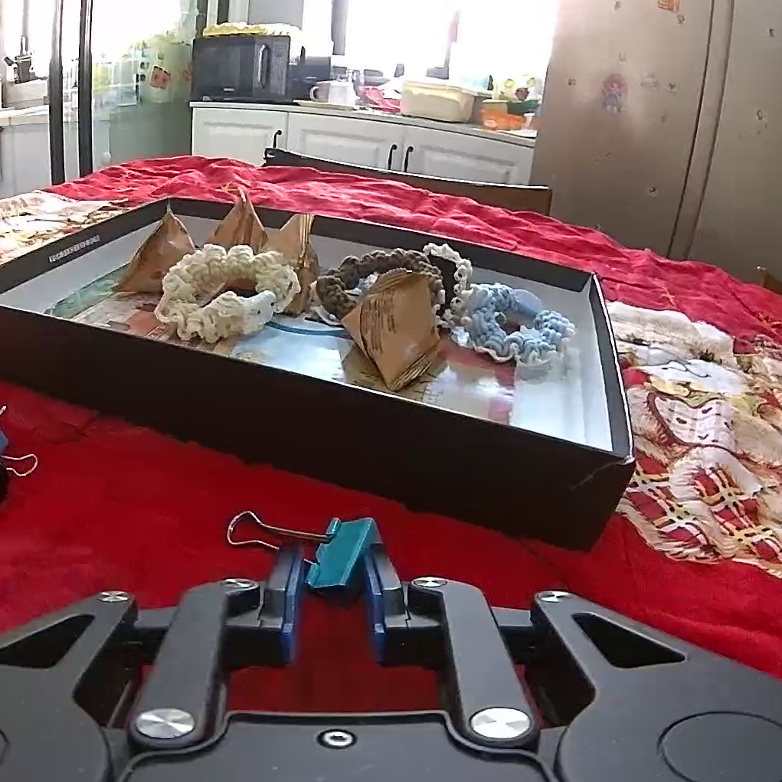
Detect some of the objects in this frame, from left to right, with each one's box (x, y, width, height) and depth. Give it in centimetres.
1. brown triangular packet: [115, 209, 80, 86], 31.2 cm
2. cream scrunchie: [155, 244, 145, 99], 29.4 cm
3. black microwave: [191, 34, 100, 68], 186.3 cm
4. white kitchen cabinet: [191, 107, 98, 59], 195.7 cm
5. brown triangular packet: [208, 189, 60, 64], 34.1 cm
6. brown triangular packet: [262, 213, 58, 103], 31.2 cm
7. wooden chair: [263, 148, 289, 67], 73.7 cm
8. white kitchen cabinet: [286, 112, 118, 57], 178.7 cm
9. dark brown scrunchie: [316, 249, 128, 71], 31.0 cm
10. brown triangular packet: [342, 269, 99, 122], 25.5 cm
11. white plastic container: [401, 79, 78, 44], 173.1 cm
12. white kitchen cabinet: [401, 126, 132, 59], 169.4 cm
13. light blue scrunchie: [461, 283, 114, 82], 28.9 cm

